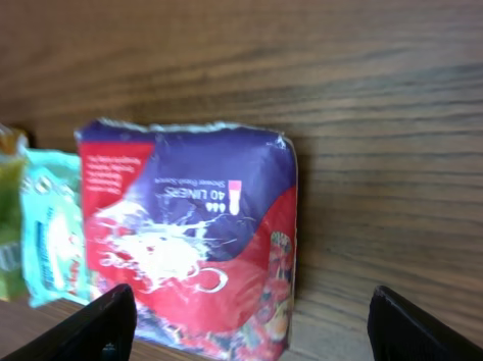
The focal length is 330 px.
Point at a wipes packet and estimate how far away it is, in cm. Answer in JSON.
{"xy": [52, 234], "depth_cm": 24.0}
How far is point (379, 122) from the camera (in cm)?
18.4
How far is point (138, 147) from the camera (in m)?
0.174
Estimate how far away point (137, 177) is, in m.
0.172
